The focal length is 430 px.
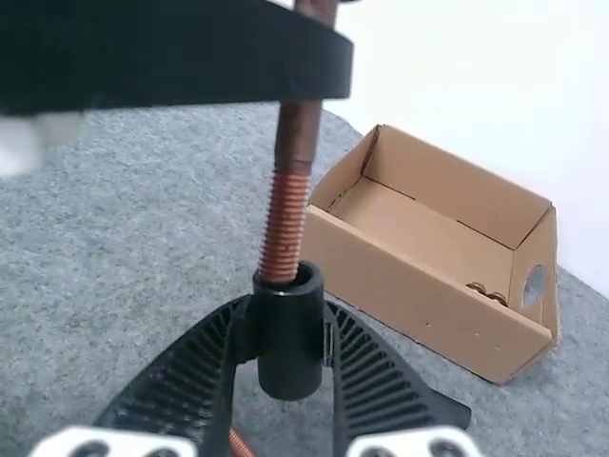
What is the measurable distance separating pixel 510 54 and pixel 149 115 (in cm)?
37.3

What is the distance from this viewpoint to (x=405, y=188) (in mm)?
478

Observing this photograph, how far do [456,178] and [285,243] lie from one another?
380mm

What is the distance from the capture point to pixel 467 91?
0.46 m

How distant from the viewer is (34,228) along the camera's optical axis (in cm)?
31.3

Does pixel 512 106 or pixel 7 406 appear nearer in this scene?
pixel 7 406

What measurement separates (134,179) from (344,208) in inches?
7.73

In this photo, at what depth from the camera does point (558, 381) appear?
0.34 m

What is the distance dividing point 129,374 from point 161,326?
0.04 m

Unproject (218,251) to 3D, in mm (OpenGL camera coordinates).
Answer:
(-77, -19, -345)

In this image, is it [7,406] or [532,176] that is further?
[532,176]

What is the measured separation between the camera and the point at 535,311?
13.27 inches

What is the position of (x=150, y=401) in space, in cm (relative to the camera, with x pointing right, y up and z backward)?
(-3.1, -3.3, -8.3)

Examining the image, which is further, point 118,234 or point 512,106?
point 512,106

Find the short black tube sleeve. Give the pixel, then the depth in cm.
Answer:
[284, 362], 12.0 cm

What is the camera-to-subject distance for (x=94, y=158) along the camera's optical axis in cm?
38.5

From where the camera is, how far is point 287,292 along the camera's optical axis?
0.11 metres

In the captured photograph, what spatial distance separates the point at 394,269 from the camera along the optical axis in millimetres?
304
